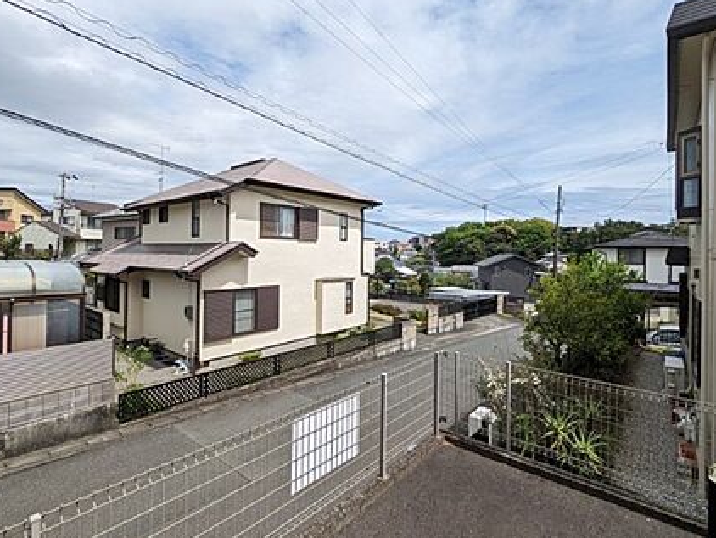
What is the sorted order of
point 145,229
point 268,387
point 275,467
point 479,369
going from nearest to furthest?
1. point 275,467
2. point 479,369
3. point 268,387
4. point 145,229

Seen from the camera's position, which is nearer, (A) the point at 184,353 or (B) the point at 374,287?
(A) the point at 184,353

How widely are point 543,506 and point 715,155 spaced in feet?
15.1

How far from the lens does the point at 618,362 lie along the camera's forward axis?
10.2 m

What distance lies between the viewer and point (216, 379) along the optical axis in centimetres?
918

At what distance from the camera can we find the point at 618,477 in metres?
5.27

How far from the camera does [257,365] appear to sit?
10.1 meters

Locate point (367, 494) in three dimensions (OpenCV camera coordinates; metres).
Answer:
(0.08, 1.78, 3.69)

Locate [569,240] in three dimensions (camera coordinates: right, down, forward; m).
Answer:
(22.78, -3.13, 48.17)

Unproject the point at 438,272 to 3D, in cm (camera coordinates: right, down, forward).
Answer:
(667, 25, 3735)

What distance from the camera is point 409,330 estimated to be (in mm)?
14482

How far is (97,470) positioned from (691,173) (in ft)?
31.8

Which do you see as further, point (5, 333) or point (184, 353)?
point (184, 353)

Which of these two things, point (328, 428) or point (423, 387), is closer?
point (328, 428)

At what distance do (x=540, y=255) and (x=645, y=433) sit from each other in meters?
47.3

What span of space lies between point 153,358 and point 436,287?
19.7 m

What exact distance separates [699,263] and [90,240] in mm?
35124

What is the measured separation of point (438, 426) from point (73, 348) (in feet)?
19.2

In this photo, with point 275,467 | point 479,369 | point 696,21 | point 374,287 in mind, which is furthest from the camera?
point 374,287

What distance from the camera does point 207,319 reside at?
36.5ft

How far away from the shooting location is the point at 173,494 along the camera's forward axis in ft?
18.3

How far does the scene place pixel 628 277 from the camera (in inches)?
460

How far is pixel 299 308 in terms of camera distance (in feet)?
44.4
